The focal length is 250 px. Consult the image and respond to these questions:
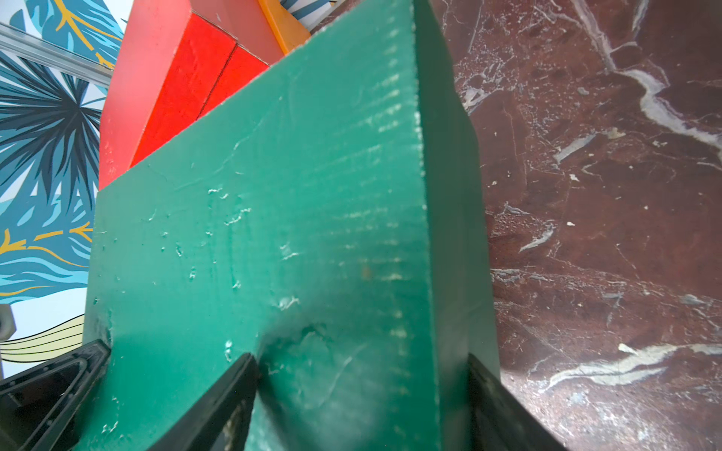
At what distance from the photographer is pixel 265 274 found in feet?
0.304

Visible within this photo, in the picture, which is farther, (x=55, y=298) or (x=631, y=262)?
(x=55, y=298)

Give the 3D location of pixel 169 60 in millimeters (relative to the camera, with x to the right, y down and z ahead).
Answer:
(-180, -146, 245)

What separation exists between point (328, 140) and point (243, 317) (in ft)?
0.234

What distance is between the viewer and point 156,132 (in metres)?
0.281

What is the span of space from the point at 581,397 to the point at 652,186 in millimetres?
176

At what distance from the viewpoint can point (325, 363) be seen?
0.075m

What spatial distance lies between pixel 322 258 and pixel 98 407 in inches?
10.22

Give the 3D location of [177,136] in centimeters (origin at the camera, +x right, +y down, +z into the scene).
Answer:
(-10.5, -4.7, 15.0)

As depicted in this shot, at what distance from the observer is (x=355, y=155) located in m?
0.072

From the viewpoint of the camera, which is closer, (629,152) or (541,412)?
(629,152)

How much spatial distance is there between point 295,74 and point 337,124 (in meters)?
0.029

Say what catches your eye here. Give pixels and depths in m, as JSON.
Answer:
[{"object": "green box", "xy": [273, 234], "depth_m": 0.092}]

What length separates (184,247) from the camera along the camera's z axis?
0.135 metres

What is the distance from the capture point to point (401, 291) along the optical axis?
0.210ft

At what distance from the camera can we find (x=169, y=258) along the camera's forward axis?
14.7 centimetres

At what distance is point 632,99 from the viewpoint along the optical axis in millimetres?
217

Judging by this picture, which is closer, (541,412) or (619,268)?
(619,268)
